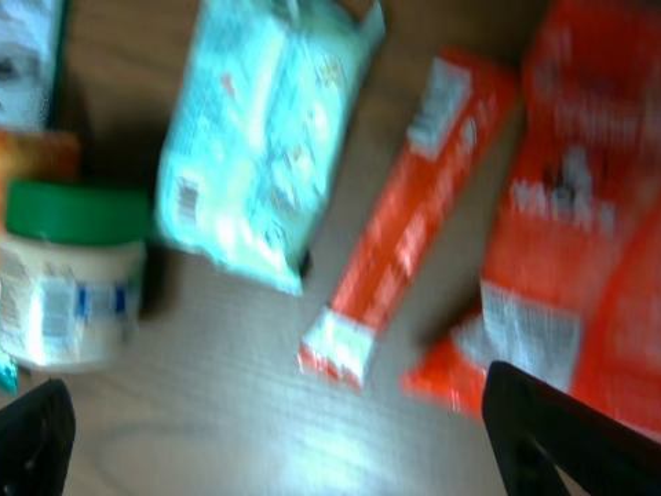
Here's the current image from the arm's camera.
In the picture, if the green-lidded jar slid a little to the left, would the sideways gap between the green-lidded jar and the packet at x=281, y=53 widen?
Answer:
Yes
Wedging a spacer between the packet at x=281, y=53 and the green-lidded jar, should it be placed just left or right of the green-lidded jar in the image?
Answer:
Right
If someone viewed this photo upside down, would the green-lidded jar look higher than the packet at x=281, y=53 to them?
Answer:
Yes
